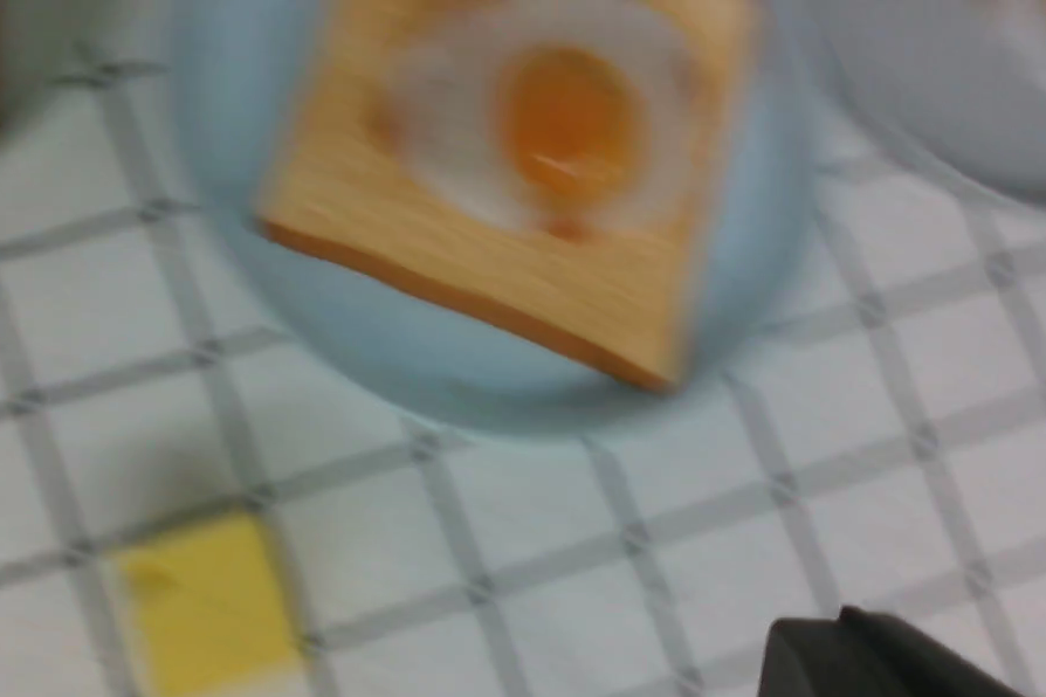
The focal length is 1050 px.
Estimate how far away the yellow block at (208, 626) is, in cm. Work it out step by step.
True size ~ 3.8 cm
Endpoints: (180, 530), (225, 684)
Apparent size = sqrt((225 - 180)**2 + (684 - 530)**2) = 160 px
Distance from the camera = focal length * true size / apparent size = 1050 * 3.8 / 160 = 24.9 cm
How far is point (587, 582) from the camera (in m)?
0.31
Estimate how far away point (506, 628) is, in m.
0.30
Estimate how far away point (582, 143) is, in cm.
28.6
